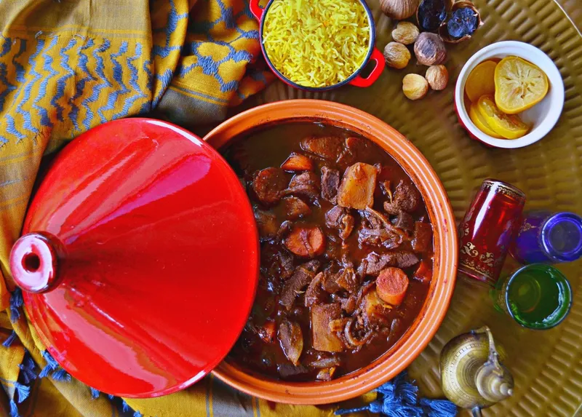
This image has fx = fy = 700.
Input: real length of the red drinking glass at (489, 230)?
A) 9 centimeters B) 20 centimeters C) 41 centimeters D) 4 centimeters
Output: A) 9 centimeters
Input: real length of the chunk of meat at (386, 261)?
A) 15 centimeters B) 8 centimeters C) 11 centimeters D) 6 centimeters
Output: D) 6 centimeters
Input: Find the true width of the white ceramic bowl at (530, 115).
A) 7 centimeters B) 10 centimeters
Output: B) 10 centimeters
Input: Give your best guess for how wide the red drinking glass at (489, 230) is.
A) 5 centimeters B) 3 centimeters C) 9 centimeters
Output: A) 5 centimeters
